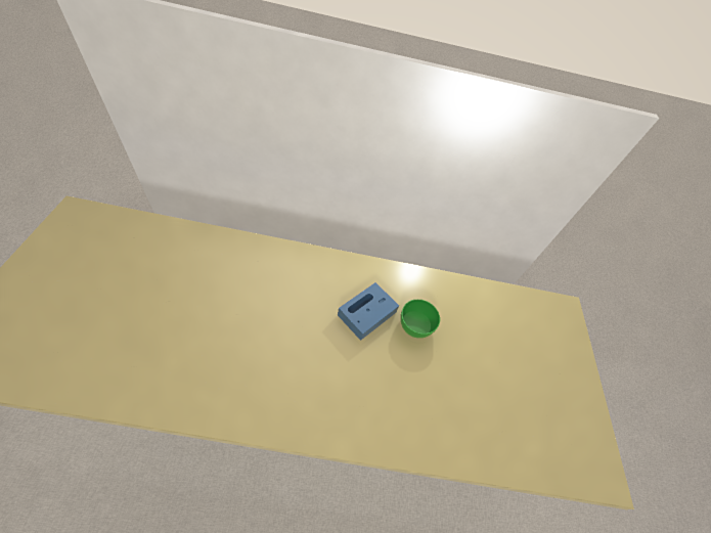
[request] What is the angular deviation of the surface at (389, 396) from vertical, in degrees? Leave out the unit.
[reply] 90
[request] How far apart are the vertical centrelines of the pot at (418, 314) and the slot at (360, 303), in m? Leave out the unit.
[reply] 0.161
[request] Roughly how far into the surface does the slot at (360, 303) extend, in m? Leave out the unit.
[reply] 0.034
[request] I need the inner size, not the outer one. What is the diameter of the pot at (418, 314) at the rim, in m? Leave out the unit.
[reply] 0.100
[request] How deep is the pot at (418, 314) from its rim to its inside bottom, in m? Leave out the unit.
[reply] 0.045
